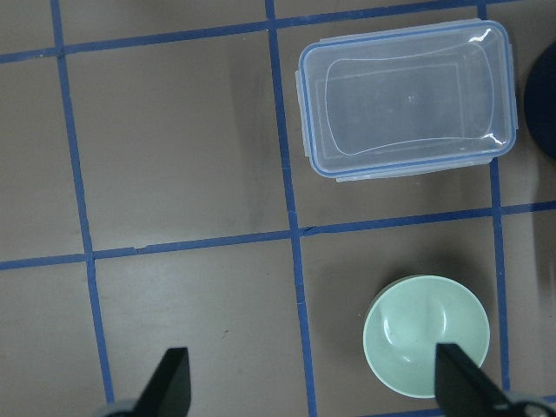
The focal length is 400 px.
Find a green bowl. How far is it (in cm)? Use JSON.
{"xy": [421, 312], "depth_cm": 47.7}
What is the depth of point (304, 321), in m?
0.486
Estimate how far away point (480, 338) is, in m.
0.440
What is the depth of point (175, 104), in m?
0.464
